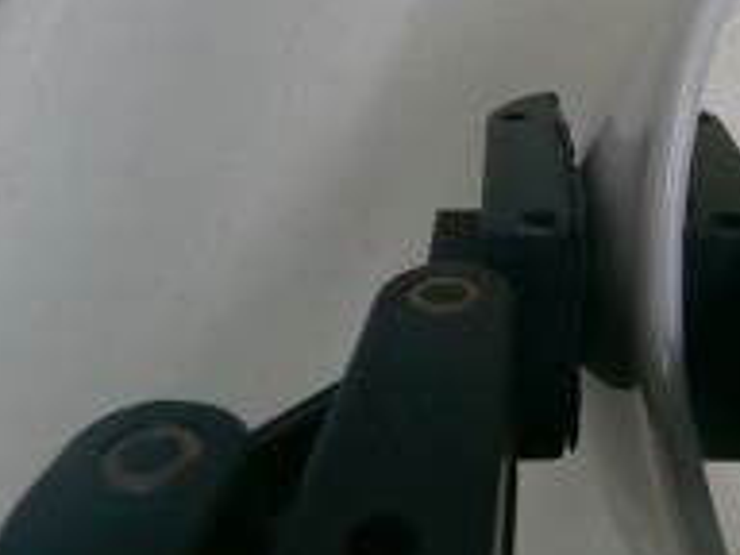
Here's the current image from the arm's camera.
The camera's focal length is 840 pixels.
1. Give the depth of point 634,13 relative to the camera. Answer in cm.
about 14.3 centimetres
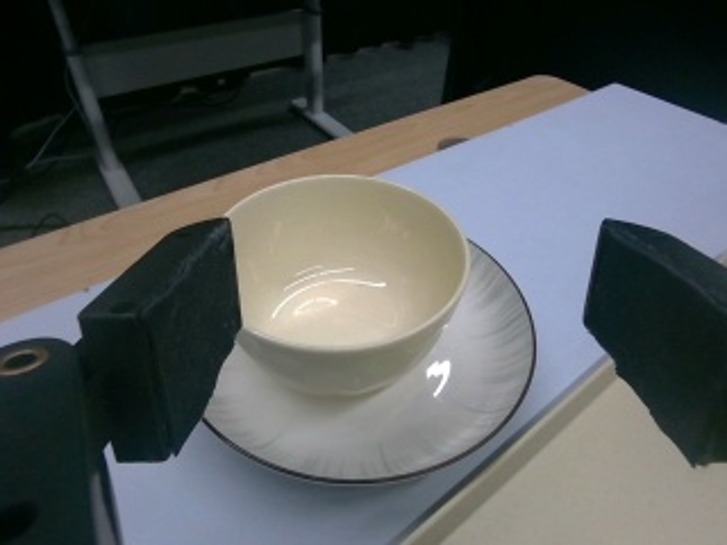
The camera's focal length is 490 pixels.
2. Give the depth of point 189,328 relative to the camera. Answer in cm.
about 8.2 centimetres
